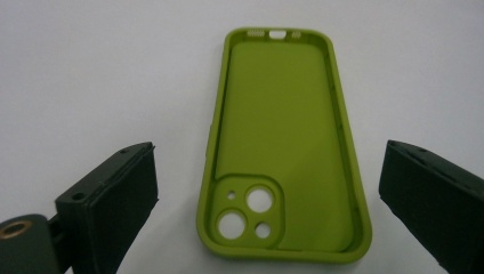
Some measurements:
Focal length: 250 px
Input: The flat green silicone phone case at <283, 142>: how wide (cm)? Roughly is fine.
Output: 8 cm
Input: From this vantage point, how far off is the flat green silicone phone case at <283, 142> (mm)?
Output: 144 mm
